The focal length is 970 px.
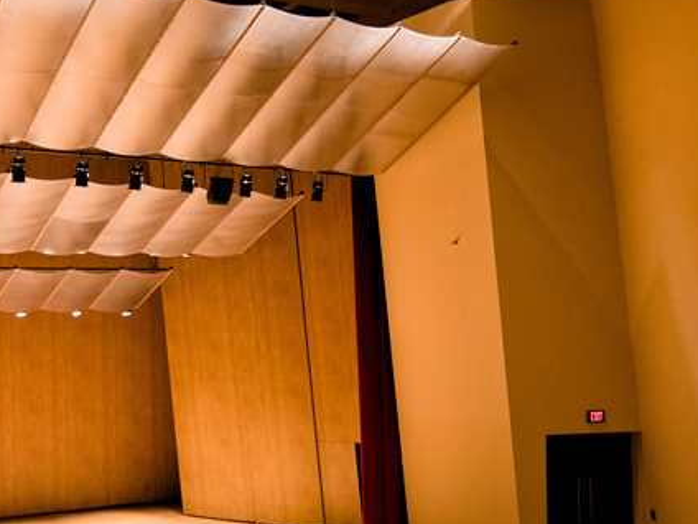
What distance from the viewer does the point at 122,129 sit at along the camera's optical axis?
1238 centimetres

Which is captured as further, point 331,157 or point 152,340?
point 152,340

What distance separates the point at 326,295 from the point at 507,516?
5.29 m

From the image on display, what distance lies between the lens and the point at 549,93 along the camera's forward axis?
13.9 m

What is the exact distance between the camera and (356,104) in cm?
1334

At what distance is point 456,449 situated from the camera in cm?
1406

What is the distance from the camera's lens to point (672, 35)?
42.2ft

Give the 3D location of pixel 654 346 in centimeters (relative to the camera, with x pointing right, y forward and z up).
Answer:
(404, 1318, -117)

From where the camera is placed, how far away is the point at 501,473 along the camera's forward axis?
519 inches

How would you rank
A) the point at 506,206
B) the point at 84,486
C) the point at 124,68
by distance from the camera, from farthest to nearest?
1. the point at 84,486
2. the point at 506,206
3. the point at 124,68

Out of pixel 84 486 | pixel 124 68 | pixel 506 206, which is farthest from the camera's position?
pixel 84 486

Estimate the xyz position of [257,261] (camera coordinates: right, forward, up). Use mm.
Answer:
(-1735, 17964, -24)

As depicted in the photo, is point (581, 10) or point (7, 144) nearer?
point (7, 144)

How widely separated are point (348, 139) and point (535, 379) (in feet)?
14.0

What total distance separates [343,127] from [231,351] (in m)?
6.52

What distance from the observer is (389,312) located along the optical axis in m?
15.4

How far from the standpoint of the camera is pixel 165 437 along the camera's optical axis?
74.0 ft

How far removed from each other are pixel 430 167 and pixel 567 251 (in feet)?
7.87

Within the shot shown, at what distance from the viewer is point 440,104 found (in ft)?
45.7

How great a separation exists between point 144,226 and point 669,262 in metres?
7.65

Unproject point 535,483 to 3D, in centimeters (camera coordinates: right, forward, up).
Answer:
(247, 1297, -299)

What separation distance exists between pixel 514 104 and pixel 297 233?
16.7 ft

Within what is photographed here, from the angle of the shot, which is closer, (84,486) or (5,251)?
(5,251)
